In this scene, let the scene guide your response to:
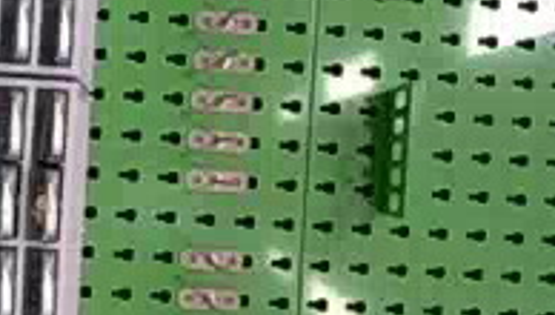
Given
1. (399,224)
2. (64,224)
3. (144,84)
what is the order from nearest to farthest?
(64,224), (144,84), (399,224)

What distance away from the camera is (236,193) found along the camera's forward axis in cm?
78.5

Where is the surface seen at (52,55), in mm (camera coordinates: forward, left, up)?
(598, 227, 104)

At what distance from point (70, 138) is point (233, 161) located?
23.6 centimetres

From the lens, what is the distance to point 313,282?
80.3 centimetres

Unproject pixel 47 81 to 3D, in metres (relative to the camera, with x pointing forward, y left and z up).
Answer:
(0.591, 0.230, 0.077)

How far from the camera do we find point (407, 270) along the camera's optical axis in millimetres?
828

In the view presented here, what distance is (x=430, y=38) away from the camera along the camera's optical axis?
0.839 m

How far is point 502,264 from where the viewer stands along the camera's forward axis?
853 mm

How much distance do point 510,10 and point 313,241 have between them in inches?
15.41

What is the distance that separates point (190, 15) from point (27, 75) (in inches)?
9.85

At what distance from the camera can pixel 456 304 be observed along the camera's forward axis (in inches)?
33.10

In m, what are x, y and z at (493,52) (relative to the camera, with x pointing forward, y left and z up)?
(0.855, -0.269, 0.134)

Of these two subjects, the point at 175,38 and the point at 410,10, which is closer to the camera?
the point at 175,38

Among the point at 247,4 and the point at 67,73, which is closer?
the point at 67,73

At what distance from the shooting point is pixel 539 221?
864 mm

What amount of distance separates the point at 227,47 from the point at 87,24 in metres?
0.189

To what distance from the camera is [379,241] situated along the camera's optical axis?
822mm

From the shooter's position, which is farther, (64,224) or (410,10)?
(410,10)

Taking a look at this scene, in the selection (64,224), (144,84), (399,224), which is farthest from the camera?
(399,224)

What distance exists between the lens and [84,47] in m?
0.655

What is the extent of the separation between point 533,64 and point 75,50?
0.586 metres

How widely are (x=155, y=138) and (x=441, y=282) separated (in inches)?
16.05
